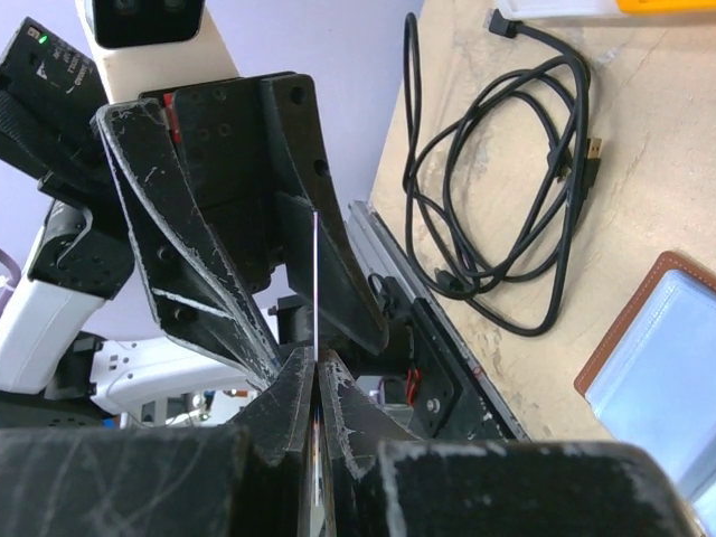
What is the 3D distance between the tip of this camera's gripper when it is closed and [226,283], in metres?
0.050

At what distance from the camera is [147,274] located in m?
0.197

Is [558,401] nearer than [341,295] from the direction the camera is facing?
No

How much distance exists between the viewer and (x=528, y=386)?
14.63 inches

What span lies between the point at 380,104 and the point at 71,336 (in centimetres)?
49.3

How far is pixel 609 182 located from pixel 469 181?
161 mm

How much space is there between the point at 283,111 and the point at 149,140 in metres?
0.056

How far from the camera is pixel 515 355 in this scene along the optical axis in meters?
0.389

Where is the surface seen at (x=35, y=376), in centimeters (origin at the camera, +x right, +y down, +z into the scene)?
(-27.9, 9.3, 39.6)

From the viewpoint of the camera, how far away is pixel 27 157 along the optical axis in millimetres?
245

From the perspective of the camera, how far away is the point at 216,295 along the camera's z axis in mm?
184

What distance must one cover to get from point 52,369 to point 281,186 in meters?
0.320

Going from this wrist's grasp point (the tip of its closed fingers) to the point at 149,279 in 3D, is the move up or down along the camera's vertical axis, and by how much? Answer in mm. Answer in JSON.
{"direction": "up", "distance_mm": 24}

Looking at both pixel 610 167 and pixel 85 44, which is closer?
pixel 610 167

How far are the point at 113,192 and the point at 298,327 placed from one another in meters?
0.228

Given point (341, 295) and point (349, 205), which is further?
point (349, 205)

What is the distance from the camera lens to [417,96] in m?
0.488

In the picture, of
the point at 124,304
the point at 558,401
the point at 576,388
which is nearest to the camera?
the point at 576,388

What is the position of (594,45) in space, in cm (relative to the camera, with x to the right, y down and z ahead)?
(15.8, -14.9, 33.6)

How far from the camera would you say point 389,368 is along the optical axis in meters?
0.507

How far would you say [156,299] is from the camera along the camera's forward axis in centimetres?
20.4

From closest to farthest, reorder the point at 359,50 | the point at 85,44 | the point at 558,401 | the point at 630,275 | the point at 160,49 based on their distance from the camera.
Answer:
the point at 160,49
the point at 630,275
the point at 558,401
the point at 85,44
the point at 359,50

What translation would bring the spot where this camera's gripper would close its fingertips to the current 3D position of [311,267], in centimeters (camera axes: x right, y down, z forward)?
(-0.9, -2.8, 6.7)

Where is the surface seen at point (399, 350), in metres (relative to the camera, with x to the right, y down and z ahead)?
(0.043, 0.086, 0.509)

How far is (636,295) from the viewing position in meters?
0.289

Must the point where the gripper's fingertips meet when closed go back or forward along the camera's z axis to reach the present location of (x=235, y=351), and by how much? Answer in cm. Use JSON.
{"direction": "forward", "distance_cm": 4.2}

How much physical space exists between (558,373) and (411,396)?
0.652 ft
